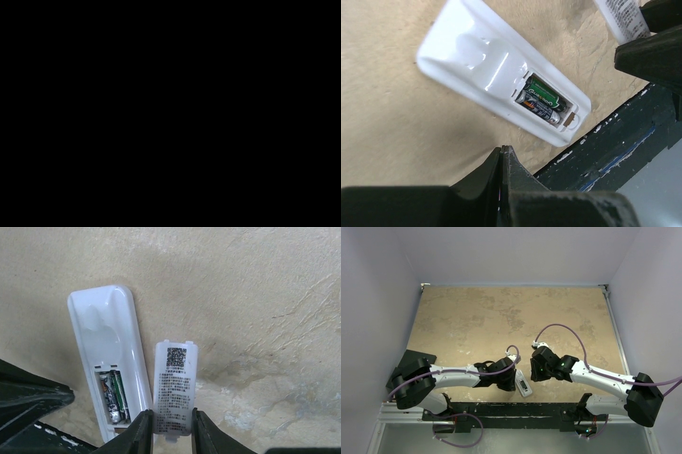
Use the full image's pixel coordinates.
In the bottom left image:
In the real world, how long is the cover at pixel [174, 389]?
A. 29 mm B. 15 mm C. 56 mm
C.
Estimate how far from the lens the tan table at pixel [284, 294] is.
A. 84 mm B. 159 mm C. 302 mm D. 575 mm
B.
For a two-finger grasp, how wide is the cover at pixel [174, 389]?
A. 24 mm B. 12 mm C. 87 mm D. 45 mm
A.
